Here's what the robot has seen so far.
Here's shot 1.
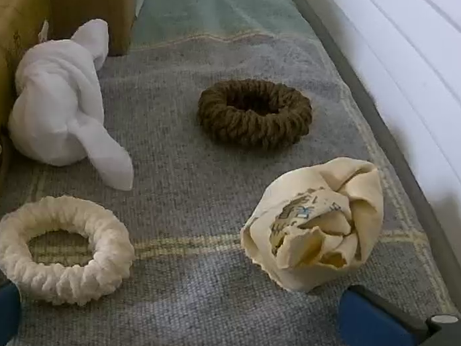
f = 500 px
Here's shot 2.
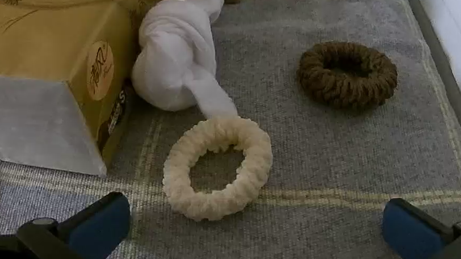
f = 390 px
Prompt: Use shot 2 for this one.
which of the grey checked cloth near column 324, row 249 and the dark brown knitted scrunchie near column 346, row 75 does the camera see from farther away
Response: dark brown knitted scrunchie

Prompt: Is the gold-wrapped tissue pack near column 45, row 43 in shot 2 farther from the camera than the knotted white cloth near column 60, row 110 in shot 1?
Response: no

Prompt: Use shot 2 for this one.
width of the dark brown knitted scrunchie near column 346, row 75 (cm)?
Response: 4.9

